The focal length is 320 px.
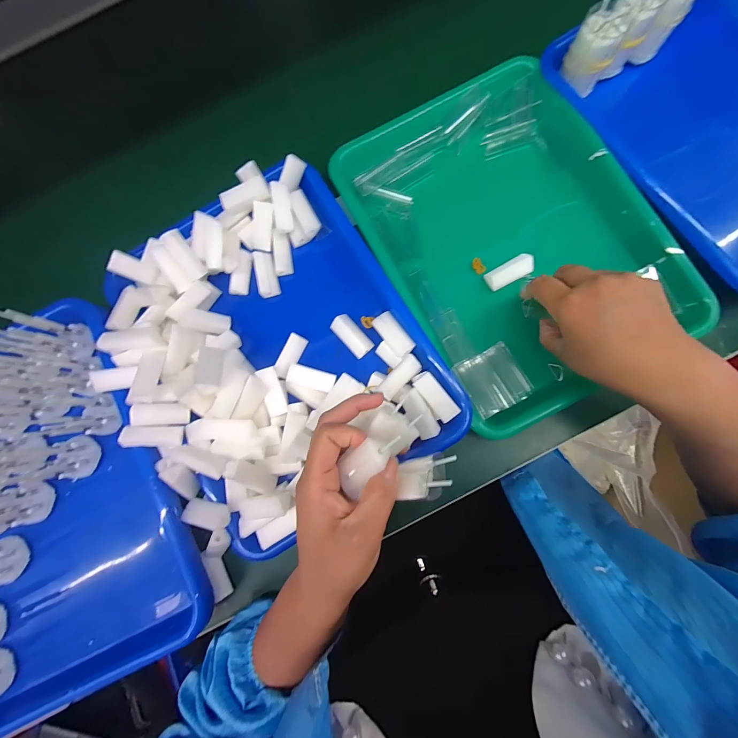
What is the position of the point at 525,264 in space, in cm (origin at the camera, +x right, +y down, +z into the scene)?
(15.5, -10.4, 31.7)

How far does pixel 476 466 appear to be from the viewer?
1.065ft

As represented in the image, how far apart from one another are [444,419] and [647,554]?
157mm

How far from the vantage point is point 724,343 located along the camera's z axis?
1.013 ft

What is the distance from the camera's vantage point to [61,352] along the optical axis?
0.307 meters

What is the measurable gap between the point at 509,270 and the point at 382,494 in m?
0.252

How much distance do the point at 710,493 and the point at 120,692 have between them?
0.919 meters

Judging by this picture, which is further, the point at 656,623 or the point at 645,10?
the point at 645,10

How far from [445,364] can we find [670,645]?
0.691 ft

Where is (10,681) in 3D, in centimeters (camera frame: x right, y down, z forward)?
(-31.9, 27.8, 28.5)

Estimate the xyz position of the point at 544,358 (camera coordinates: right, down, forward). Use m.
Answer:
(0.175, -0.011, 0.318)

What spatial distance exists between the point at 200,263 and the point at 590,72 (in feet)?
1.396

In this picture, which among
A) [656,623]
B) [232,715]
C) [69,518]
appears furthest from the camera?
[69,518]

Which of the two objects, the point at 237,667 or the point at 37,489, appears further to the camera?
the point at 37,489

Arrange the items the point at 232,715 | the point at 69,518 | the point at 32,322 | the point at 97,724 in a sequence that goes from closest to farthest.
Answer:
the point at 232,715
the point at 32,322
the point at 69,518
the point at 97,724

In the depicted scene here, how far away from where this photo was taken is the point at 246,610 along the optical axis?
11.42 inches

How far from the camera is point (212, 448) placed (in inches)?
11.16

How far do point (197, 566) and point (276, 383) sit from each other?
174 mm

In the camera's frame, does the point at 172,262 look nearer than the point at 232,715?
No

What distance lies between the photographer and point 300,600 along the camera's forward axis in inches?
8.32

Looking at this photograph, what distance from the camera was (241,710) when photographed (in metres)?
0.224

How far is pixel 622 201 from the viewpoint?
1.021 feet

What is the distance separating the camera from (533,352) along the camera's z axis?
322mm
